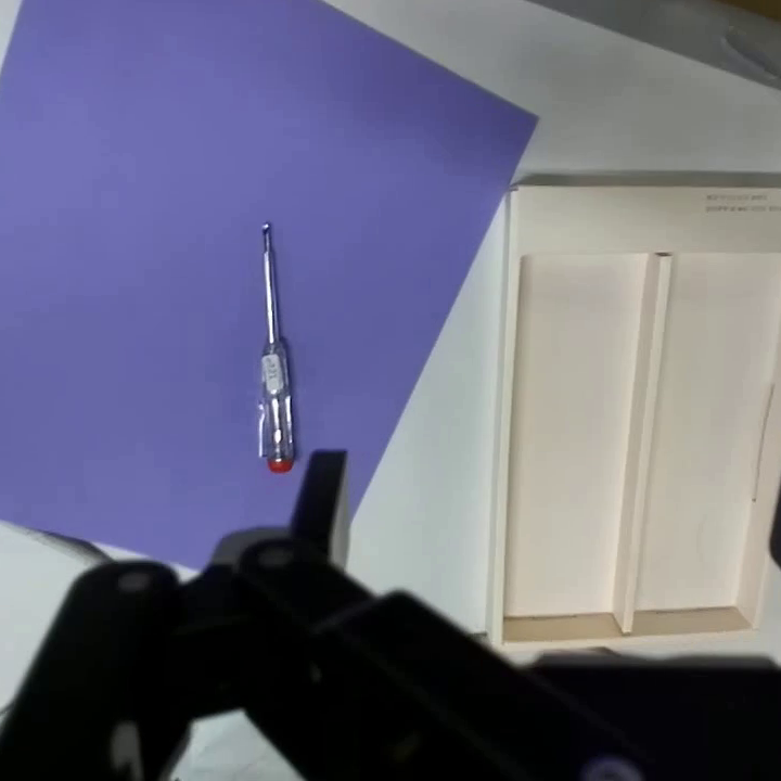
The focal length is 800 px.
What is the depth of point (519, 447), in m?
0.489
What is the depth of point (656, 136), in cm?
44.7
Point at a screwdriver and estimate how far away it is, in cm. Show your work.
Position in the image: (276, 410)
Opposite edges: (265, 224), (279, 472)
Span in the image = √((279 − 265)² + (472 − 224)²) = 248 px
Actual span ≈ 14.2 cm
Depth = focal length × actual span / span in the image = 800 × 14.2 / 248 = 45.8 cm
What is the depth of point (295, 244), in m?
0.438
